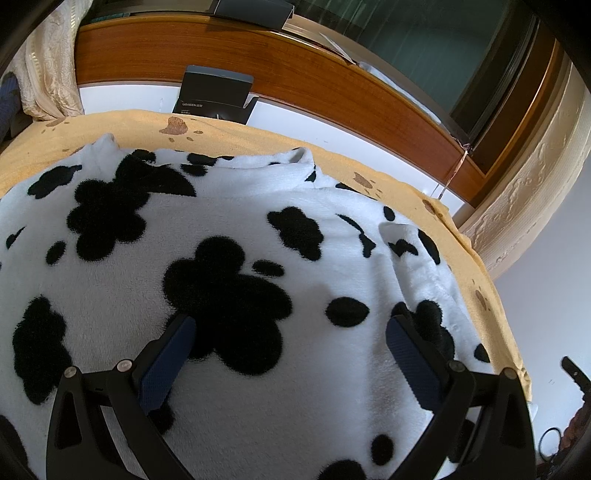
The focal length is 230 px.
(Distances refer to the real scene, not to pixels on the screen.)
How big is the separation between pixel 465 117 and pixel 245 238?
759 millimetres

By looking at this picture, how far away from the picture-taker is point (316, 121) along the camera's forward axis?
13.34 inches

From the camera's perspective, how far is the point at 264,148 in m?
0.29

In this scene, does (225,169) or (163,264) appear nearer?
(163,264)

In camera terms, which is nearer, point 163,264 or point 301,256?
point 163,264

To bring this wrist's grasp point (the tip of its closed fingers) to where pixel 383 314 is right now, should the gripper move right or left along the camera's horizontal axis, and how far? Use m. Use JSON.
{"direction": "right", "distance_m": 0.065}

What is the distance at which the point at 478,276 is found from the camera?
0.33 meters

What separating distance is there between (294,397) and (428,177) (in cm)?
56.1

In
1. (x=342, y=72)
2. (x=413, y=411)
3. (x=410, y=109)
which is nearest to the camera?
(x=413, y=411)

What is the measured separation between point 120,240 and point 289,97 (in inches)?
12.34

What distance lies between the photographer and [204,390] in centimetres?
8.6

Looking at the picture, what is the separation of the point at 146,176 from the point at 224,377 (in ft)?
0.49

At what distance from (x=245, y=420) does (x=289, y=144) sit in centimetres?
33.9

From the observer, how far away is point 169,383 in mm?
71

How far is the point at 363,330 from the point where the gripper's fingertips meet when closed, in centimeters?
5.0

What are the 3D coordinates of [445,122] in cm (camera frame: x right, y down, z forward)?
(38.4, -31.9, 40.9)

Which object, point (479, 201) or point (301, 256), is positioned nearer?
point (301, 256)

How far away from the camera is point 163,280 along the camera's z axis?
11.2 cm

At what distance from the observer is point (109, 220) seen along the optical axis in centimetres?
11.3

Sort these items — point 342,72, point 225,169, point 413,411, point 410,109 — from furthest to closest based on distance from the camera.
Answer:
point 410,109, point 342,72, point 225,169, point 413,411

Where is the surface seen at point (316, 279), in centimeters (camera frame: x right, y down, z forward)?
(1.6, 1.9, 15.1)

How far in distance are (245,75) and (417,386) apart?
0.37 metres

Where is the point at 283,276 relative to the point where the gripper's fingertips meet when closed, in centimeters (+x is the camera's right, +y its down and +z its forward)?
(-0.5, -1.8, 1.3)

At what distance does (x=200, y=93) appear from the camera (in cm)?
24.5

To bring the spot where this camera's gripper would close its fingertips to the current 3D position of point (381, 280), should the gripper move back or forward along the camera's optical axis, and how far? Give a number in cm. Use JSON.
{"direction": "forward", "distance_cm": 4.1}

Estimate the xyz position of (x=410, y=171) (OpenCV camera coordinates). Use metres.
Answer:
(0.270, -0.180, 0.451)

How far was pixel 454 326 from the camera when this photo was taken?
0.501ft
